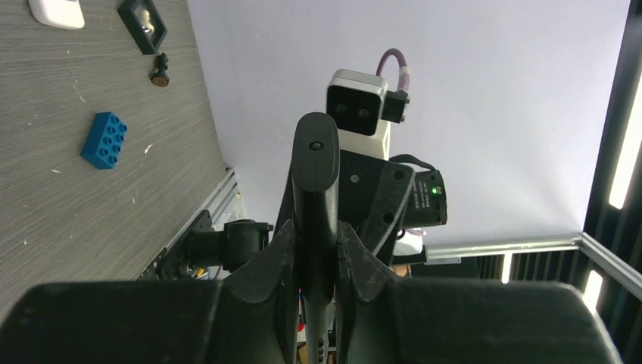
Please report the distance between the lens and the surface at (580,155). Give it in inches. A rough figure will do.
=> 32 inches
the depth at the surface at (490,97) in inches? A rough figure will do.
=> 30 inches
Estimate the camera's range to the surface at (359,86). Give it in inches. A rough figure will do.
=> 9 inches
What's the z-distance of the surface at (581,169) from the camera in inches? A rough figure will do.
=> 32 inches
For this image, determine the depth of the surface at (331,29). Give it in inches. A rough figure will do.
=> 28 inches
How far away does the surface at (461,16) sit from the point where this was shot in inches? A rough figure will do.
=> 27 inches
